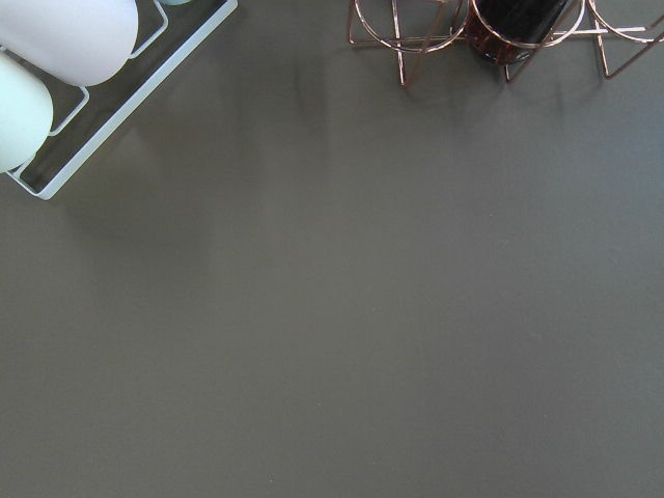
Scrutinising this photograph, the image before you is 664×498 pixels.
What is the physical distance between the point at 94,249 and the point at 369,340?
0.730 ft

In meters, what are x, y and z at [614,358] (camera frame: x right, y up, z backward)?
(0.223, -0.084, -0.380)

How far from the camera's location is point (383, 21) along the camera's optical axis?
0.407m

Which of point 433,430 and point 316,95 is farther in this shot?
point 316,95

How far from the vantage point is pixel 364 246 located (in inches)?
15.02

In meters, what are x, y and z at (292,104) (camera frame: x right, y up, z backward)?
(-0.033, 0.120, -0.394)

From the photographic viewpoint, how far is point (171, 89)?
0.390 meters

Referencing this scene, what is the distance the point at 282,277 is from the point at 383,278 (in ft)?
0.258

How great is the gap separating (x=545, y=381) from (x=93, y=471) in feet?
1.130

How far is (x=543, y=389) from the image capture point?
1.225 ft

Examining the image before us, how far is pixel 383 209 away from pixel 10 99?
256 mm

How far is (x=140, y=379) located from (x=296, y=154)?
8.25 inches

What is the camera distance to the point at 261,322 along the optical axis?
1.213ft

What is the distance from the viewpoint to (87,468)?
349 millimetres

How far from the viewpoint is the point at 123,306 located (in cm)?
36.6

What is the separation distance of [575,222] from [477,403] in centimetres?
16.6

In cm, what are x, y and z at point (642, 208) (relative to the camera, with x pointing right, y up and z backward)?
(25.6, 3.6, -39.8)

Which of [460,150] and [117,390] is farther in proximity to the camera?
[460,150]

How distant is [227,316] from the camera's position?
0.369 metres

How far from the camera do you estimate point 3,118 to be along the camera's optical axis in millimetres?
270
